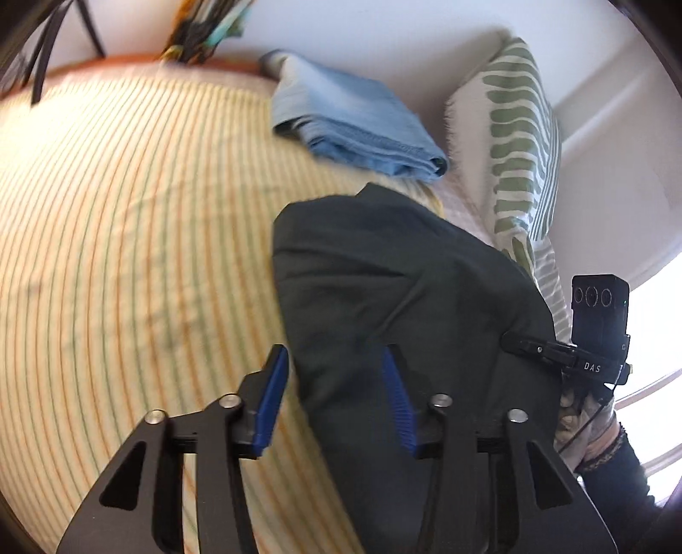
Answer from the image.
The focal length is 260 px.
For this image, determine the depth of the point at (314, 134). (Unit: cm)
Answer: 21.2
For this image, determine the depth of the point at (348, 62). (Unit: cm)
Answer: 38.0
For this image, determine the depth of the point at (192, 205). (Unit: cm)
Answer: 14.8
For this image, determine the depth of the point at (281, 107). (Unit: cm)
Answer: 22.3
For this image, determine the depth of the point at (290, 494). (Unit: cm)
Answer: 10.4
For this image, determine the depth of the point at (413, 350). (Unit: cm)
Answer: 15.3
